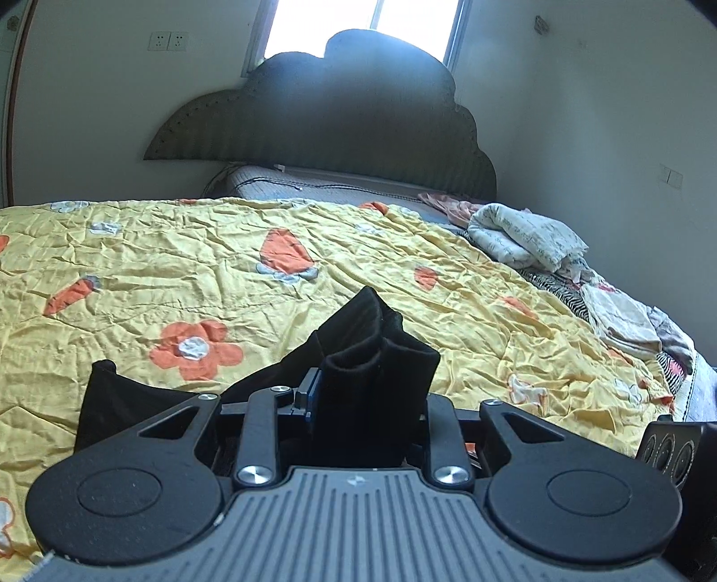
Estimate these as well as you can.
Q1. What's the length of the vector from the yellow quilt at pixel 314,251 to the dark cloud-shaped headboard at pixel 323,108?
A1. about 110.1 cm

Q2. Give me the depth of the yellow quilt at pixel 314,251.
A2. about 59.7 cm

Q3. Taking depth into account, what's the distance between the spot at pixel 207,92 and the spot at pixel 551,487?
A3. about 156.0 cm

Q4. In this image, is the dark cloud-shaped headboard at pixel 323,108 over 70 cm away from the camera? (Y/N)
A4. Y

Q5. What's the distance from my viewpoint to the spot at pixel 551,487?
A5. about 5.0 cm

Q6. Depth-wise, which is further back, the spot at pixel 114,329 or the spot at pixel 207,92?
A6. the spot at pixel 207,92

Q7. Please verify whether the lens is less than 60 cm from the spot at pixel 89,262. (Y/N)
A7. Y

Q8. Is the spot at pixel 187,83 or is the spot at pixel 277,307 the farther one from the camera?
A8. the spot at pixel 187,83

